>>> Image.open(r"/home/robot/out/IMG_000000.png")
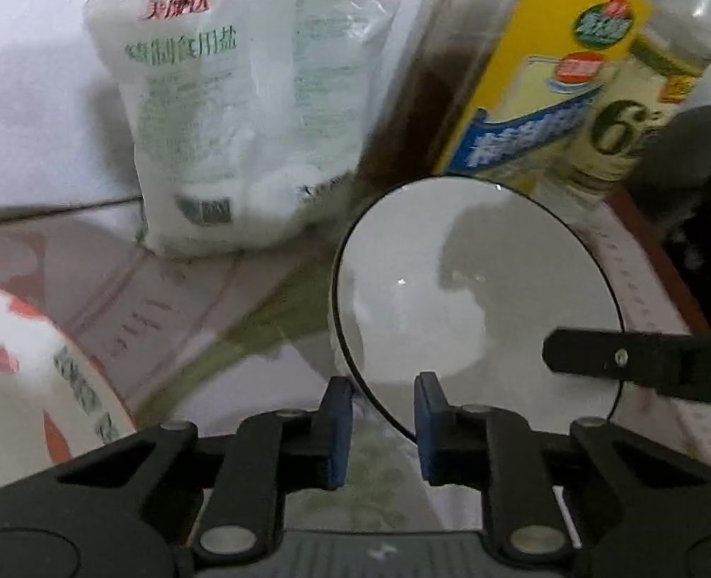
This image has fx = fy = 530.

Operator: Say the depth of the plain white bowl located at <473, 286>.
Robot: 8.7 inches
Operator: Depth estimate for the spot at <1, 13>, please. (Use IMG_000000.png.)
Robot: 5.6 inches
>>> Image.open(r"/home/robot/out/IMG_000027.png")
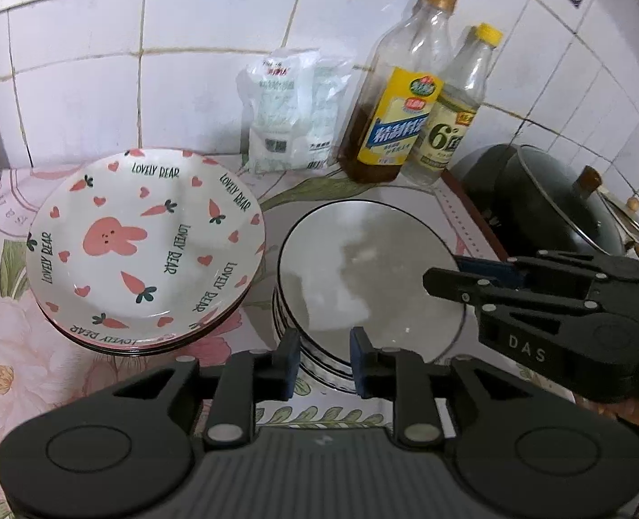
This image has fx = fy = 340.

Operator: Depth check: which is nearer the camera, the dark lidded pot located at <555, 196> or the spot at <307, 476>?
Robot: the spot at <307, 476>
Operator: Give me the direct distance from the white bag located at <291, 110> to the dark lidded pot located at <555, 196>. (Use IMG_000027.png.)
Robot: 14.3 inches
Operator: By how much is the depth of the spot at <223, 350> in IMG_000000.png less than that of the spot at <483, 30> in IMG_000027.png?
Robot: 3.2 inches
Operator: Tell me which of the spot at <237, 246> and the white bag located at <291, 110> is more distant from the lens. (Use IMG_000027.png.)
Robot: the white bag located at <291, 110>
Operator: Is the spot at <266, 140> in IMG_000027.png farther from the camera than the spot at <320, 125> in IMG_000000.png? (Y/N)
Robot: Y
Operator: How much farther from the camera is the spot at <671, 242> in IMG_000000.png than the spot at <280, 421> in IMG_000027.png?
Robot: 6.6 inches
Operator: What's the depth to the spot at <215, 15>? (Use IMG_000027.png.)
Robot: 9.9 inches
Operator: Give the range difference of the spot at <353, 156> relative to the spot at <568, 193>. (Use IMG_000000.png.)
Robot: -2.8 inches
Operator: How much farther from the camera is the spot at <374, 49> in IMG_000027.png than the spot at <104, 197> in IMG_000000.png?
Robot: 3.5 inches
